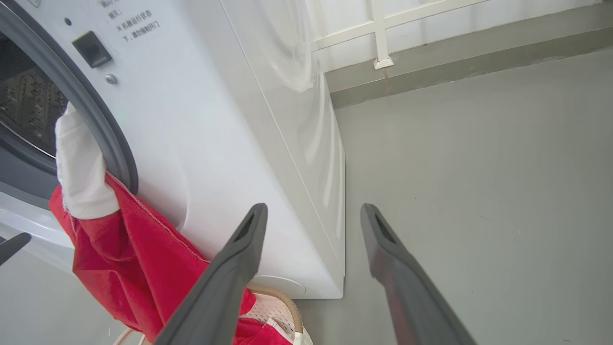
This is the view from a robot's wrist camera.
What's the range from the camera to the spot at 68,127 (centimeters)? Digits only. 23.1
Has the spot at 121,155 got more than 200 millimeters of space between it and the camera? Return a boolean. true
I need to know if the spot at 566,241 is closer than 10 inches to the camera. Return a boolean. false
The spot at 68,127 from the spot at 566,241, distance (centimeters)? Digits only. 75.9
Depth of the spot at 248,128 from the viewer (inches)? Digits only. 7.7
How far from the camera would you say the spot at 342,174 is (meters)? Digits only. 0.659
